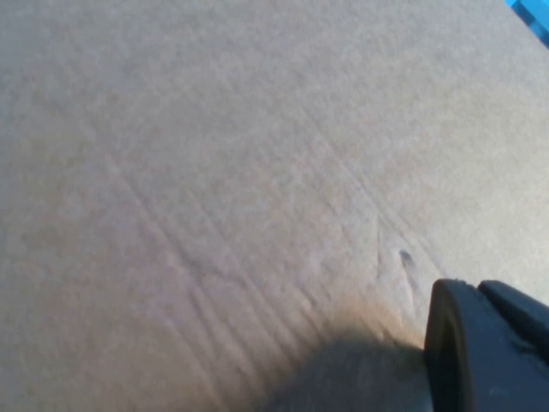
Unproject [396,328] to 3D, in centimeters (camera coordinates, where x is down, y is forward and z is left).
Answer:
(2.6, 11.4, -2.6)

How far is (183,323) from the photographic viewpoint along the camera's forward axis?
9.4 cm

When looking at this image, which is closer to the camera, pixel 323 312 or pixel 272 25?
pixel 323 312

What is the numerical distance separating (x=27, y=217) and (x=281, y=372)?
5.3cm

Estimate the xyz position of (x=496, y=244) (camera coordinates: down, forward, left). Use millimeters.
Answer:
(9, 142, -59)

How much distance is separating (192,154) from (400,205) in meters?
0.055

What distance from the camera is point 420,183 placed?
0.142 m

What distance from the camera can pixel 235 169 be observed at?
0.117 m

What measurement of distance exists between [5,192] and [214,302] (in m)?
0.042

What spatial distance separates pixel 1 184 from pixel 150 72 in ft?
0.143

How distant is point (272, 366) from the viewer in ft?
0.318

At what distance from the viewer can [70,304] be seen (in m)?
0.088

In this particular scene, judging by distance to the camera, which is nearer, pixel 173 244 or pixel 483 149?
pixel 173 244

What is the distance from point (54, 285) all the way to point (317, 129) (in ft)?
0.246

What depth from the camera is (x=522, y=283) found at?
0.456 feet

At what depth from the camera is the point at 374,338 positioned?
4.32 inches

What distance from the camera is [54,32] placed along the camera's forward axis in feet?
0.377

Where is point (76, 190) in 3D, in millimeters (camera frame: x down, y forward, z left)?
(-4, 98, 37)

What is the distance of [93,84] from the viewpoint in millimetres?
112

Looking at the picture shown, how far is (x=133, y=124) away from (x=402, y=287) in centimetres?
7.0
